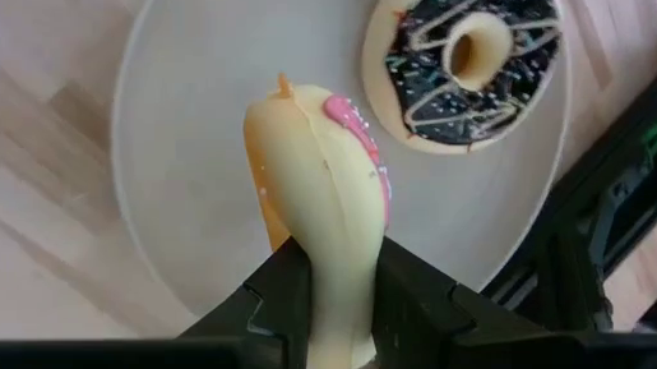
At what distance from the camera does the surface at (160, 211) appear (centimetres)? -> 15.1
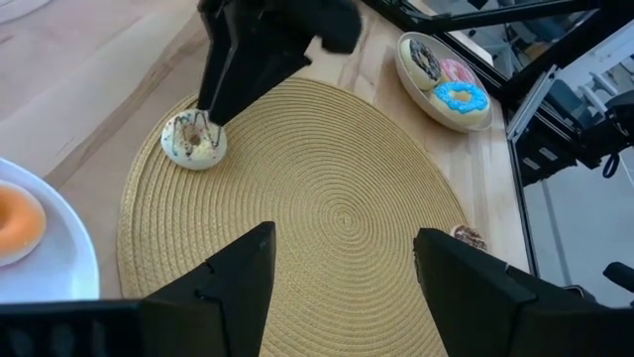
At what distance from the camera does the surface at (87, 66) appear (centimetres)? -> 25.9
